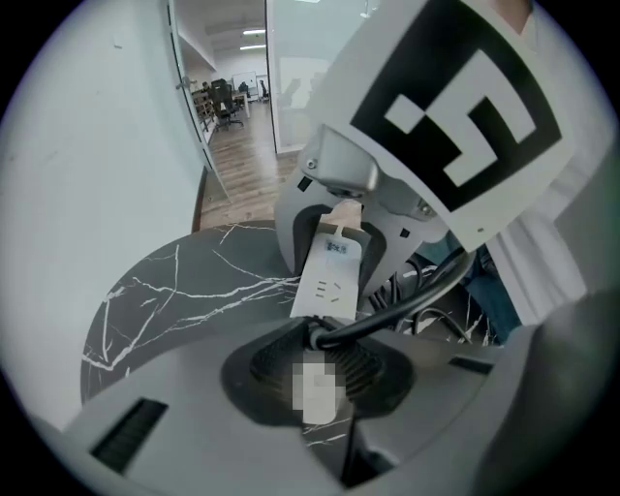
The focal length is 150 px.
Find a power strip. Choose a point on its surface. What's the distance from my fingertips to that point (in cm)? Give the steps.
Where the fingertips would meet: pixel (320, 315), depth ≈ 11.0 cm
Power strip: pixel (327, 290), depth ≈ 12.8 cm
Forward = object depth - fingertip depth = 12.8 - 11.0 = 1.8 cm
Right of the fingertips ≈ 0.8 cm
Down from the fingertips ≈ -1.6 cm
Total distance = √(forward² + right² + down²) = √(1.8² + 0.8² + (-1.6)²) = 2.5 cm
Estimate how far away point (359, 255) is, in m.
0.150
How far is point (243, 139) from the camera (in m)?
2.019
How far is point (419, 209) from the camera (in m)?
0.080
